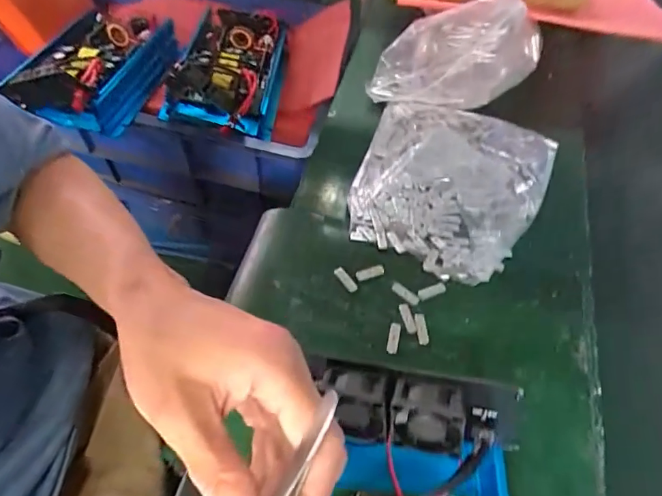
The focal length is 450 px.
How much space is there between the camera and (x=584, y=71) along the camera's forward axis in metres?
0.609

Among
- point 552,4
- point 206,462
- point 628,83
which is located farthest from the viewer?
point 628,83

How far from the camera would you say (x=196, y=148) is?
0.693 meters

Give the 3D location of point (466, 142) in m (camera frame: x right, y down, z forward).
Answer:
(0.142, -0.111, 0.472)

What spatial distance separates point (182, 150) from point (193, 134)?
4.5 centimetres

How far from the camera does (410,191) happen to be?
0.452 meters

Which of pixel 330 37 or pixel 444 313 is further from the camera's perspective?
pixel 330 37

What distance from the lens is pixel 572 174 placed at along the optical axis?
1.556 ft

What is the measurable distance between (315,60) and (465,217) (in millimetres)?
646

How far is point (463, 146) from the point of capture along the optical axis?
1.550ft

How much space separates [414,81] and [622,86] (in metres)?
0.326

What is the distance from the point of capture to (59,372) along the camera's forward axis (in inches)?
16.06

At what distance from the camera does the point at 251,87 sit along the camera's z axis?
0.669 metres

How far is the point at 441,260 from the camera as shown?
409mm

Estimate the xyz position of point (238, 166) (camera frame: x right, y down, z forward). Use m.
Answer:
(-0.145, -0.127, 0.705)

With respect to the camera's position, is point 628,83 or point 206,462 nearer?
point 206,462

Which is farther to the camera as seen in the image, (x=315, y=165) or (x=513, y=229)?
(x=315, y=165)

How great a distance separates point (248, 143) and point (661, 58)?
0.571 m

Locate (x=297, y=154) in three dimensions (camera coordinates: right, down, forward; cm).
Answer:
(-4.8, -13.6, 65.6)

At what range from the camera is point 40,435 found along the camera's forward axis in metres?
0.383

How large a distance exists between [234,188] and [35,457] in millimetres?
473

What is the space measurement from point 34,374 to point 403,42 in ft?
1.643

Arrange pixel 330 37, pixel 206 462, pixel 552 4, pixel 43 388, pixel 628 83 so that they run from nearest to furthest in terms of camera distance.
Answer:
pixel 206 462
pixel 43 388
pixel 552 4
pixel 628 83
pixel 330 37
